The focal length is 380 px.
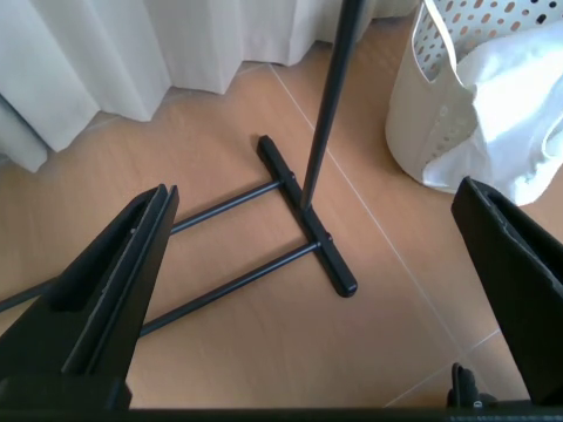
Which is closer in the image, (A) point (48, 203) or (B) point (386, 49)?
(A) point (48, 203)

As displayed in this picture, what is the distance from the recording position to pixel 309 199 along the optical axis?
753mm

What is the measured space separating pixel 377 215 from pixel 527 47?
42.6 centimetres

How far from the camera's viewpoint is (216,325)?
73.9cm

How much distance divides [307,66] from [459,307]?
2.285 ft

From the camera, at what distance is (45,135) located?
766mm

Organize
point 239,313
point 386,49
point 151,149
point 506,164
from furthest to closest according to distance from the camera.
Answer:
point 386,49 > point 151,149 > point 239,313 > point 506,164

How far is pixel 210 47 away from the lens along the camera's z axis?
2.631ft

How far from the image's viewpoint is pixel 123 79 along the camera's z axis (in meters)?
0.764

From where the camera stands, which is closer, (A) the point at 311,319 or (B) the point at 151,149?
(A) the point at 311,319

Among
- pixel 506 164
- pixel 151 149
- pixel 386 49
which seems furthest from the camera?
pixel 386 49

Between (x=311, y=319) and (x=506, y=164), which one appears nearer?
(x=506, y=164)

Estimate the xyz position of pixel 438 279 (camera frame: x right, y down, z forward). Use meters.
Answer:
(0.329, 0.144, 0.800)

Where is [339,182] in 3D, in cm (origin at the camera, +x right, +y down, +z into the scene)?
(13.3, -6.7, 88.0)

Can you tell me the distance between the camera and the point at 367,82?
3.308 feet

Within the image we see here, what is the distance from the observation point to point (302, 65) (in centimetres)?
101.6

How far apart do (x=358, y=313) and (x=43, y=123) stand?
72.4cm

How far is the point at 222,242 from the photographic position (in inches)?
31.82

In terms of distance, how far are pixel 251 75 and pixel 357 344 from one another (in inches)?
27.45

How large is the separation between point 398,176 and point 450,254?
0.213m

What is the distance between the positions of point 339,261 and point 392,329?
0.554 feet

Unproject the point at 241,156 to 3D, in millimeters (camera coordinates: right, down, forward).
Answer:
(-94, -127, 893)

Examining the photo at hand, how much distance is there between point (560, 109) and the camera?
0.546 m
